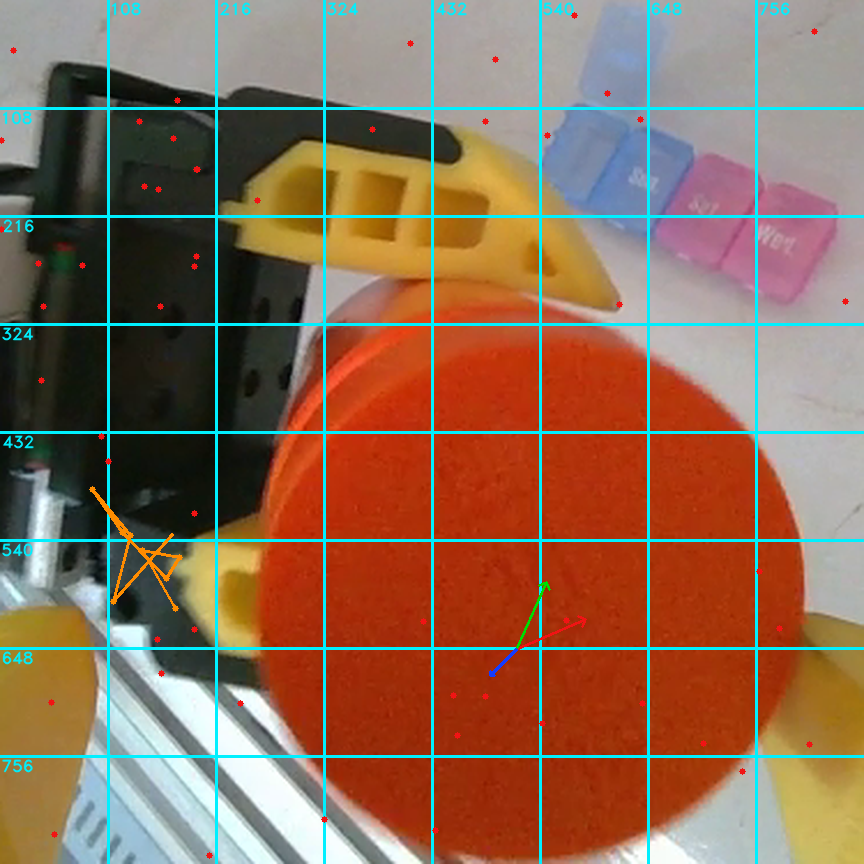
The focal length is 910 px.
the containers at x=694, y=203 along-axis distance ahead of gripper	26.1 centimetres
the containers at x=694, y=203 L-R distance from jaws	right: 10.3 centimetres
